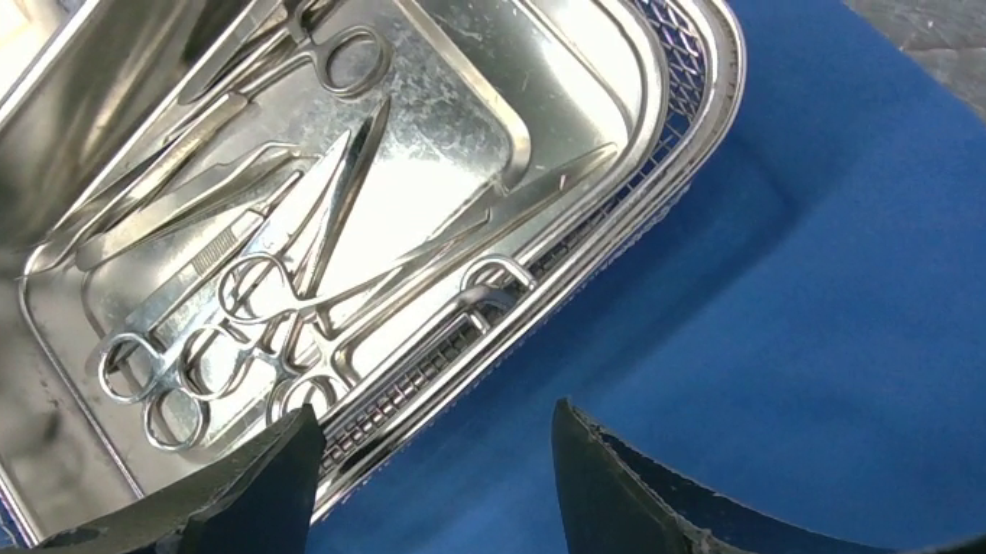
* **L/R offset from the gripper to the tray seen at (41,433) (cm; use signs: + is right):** -15.5
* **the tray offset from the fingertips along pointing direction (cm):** 4.7
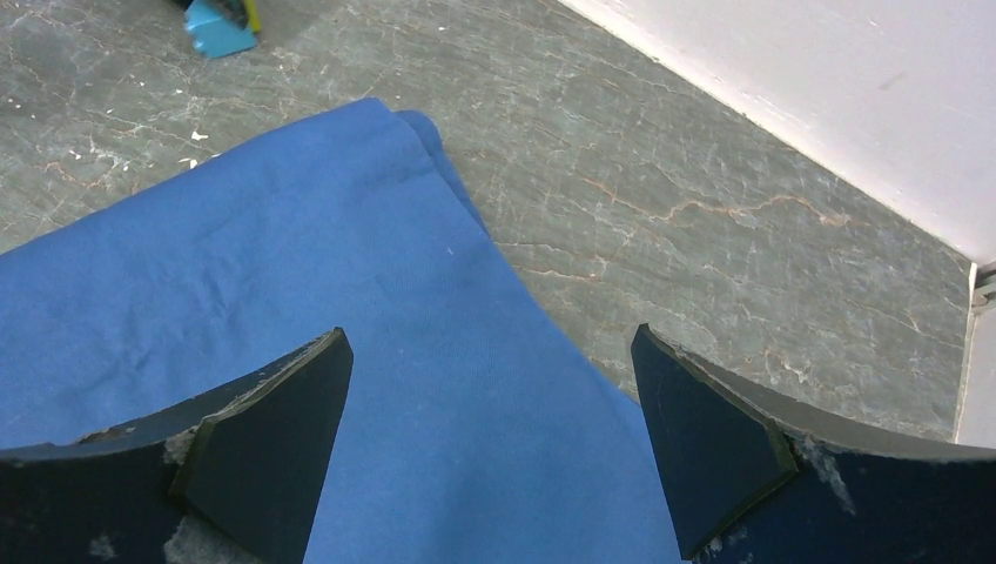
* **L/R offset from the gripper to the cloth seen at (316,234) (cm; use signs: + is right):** -9.4
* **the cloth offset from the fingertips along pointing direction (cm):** 11.0
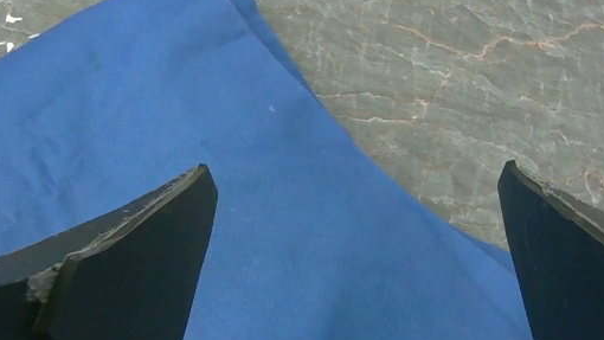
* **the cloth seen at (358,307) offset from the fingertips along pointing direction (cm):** 0.9
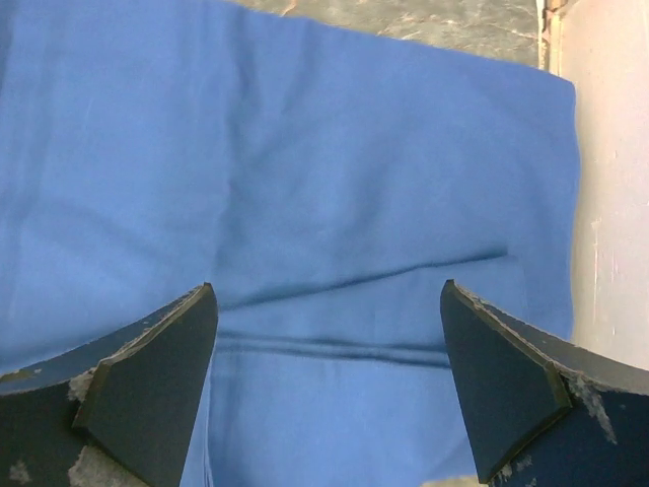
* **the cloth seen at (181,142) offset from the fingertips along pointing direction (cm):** 15.7
